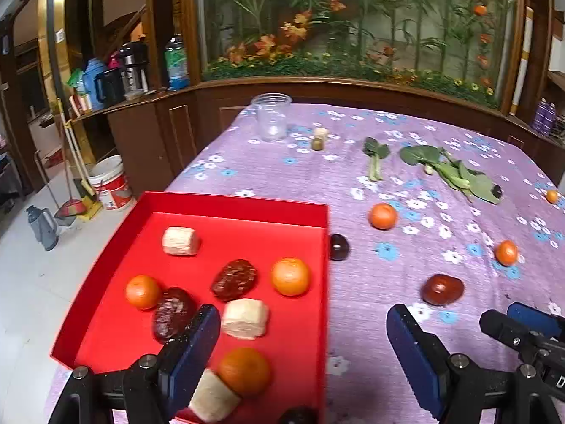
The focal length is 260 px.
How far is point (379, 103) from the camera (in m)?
1.164
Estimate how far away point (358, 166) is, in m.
0.418
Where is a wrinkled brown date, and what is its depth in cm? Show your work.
Position in the image: (236, 280)
Endpoints: (222, 269), (245, 292)
Span in pixels = sqrt((245 - 222)^2 + (292 - 269)^2) = 33 px
Actual span ≈ 2.9 cm
Depth = focal length * actual span / span in pixels = 260 * 2.9 / 33 = 22.8 cm
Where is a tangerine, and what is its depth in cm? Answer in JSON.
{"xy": [245, 369], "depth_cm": 15.5}
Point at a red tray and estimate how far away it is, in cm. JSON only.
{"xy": [104, 335], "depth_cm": 17.9}
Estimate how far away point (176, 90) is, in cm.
113.3
